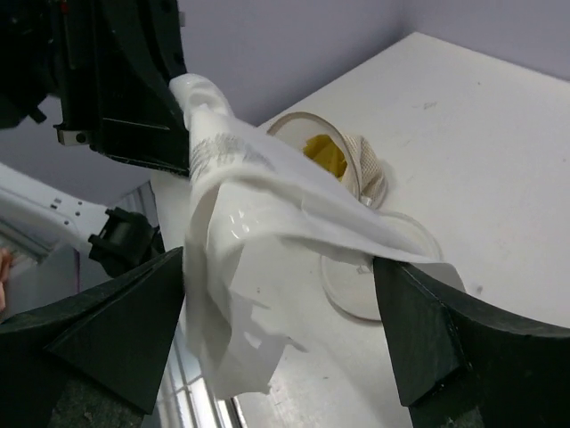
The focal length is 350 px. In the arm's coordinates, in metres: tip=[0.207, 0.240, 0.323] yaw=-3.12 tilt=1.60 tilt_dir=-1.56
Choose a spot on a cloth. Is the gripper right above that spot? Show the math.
Cloth: pixel (258, 205)
Where the gripper would land: (279, 255)
Error right in the image ≈ 0.007 m, after correcting for the viewing angle (in raw pixels, the point is left of the landing spot)
Error up in the image ≈ -0.003 m
Image right, in the arm's axes = (cos(yaw), sin(yaw)) = (cos(-3.12), sin(-3.12)) = (-1.000, -0.022)
Image up, in the arm's axes = (-sin(yaw), cos(yaw)) = (0.022, -1.000)
Move = error right × image right + error up × image up = 0.007 × (-1.000, -0.022) + (-0.003) × (0.022, -1.000) = (-0.007, 0.003) m
New position = tip + move = (0.207, 0.240) + (-0.007, 0.003) = (0.200, 0.243) m
Distance to move = √((-0.007)² + 0.003²) = 0.008 m
Lined up (within 0.02 m)? 0.008 < 0.02, so yes
